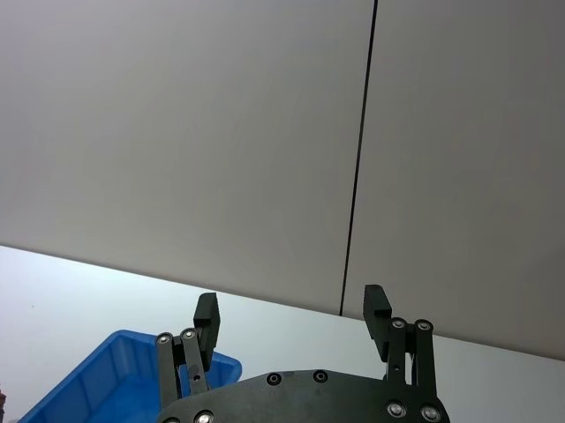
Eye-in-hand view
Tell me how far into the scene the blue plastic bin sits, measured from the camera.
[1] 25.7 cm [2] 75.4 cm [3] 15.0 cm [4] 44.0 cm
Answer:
4
